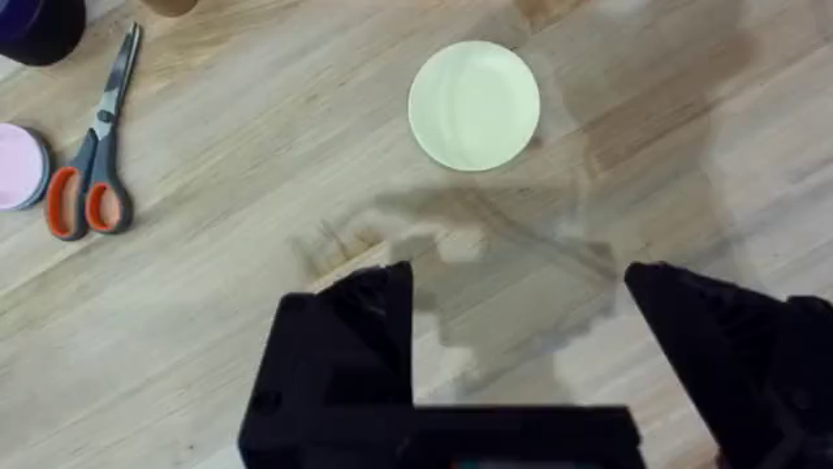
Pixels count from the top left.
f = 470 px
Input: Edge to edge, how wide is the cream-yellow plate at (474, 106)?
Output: Looks like 0.116 m.
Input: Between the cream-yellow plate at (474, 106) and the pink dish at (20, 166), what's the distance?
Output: Estimated: 0.422 m.
